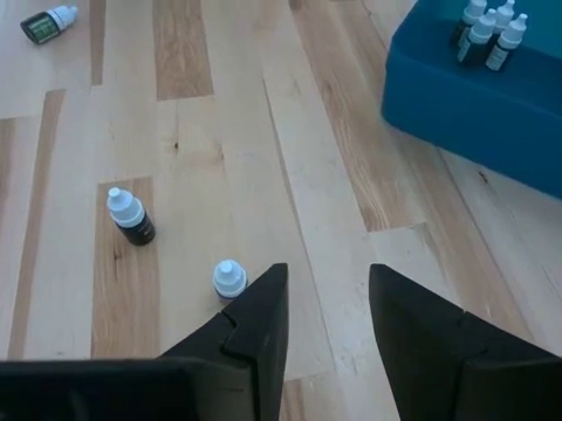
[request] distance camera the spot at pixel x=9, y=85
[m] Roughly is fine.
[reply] 0.32
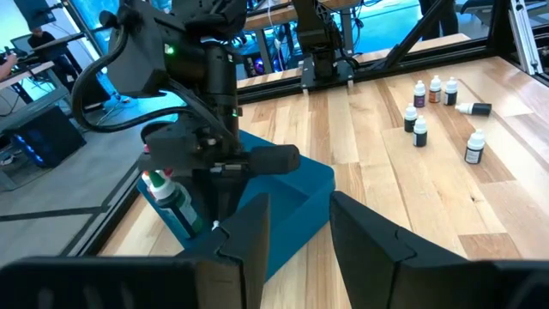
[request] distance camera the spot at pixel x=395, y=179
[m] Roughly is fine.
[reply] 0.38
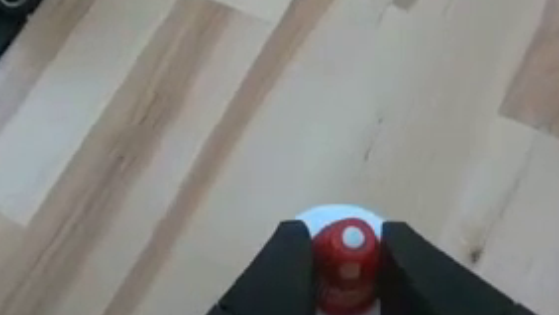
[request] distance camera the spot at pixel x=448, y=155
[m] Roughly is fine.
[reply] 0.22
